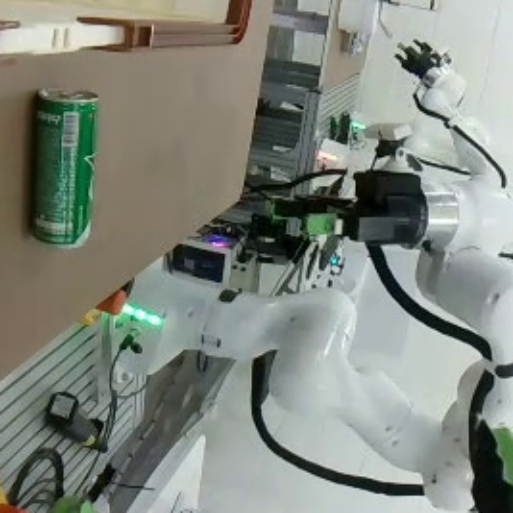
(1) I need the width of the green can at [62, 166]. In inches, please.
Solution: 2.1 in
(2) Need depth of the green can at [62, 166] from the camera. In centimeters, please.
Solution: 56.9 cm
